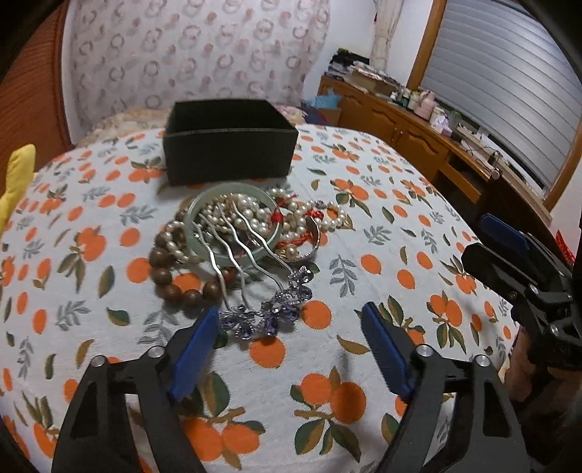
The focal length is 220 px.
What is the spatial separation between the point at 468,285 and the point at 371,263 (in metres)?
0.140

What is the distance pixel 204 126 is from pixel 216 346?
0.895 feet

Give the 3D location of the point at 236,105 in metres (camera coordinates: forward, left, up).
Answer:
(0.255, 0.074, 0.194)

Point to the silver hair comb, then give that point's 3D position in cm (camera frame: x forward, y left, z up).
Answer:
[267,315], at (12.5, 1.3, -3.9)

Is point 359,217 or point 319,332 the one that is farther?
point 359,217

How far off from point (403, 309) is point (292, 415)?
0.117 meters

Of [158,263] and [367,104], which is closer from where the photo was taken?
[158,263]

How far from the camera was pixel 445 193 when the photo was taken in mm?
1293

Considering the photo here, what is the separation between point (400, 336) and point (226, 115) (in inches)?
12.26

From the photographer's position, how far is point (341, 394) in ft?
0.368

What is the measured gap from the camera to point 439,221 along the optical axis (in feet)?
0.868

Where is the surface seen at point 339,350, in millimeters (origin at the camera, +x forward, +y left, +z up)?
(131, -31, -66)

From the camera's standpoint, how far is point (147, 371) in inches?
2.23

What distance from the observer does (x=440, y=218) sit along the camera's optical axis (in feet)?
0.889

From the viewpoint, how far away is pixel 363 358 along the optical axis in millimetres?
130

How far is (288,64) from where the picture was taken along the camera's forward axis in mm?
1549

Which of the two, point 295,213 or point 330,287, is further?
point 295,213

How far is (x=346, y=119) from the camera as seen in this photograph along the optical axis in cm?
166.6
